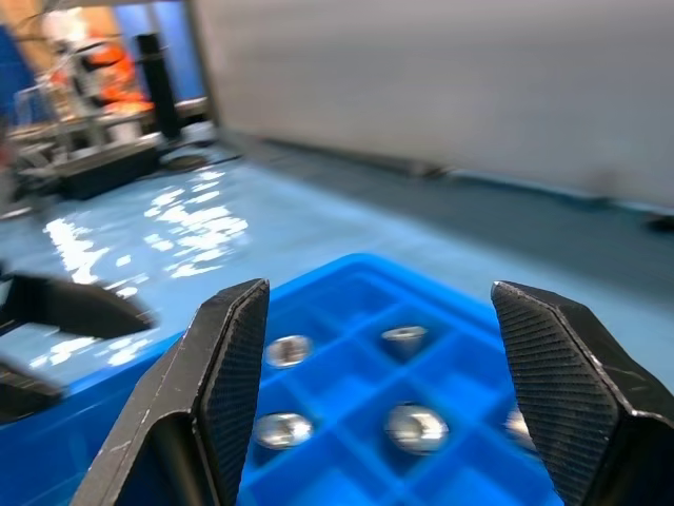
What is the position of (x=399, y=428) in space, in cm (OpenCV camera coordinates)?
(3.5, 9.2, 22.1)

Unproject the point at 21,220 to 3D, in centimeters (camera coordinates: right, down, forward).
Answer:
(-53.3, -6.1, 69.6)

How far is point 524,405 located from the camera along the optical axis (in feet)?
0.286

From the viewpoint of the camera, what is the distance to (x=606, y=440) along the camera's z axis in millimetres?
62

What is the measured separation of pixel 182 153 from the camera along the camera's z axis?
3.205ft

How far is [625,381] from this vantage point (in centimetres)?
6.2

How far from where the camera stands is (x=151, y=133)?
1060 millimetres

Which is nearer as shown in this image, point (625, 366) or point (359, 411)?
point (625, 366)

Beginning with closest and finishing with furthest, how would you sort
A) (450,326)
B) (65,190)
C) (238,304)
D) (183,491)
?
(183,491) < (238,304) < (450,326) < (65,190)

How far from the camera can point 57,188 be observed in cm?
76.4

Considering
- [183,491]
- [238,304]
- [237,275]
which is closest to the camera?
[183,491]

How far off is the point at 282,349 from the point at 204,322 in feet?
0.693

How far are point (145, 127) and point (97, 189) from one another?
1.135 ft

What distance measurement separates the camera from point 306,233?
0.525m

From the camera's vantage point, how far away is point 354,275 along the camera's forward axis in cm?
32.5

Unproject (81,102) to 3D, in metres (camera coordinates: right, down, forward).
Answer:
(-0.605, -0.369, 0.978)

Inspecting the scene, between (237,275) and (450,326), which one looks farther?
(237,275)

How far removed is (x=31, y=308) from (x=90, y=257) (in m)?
0.374

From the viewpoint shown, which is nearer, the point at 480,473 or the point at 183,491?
the point at 183,491

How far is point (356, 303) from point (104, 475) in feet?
0.889

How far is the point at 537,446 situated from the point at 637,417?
27 millimetres

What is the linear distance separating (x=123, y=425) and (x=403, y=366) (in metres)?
0.234

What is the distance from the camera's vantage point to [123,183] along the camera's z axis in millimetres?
822
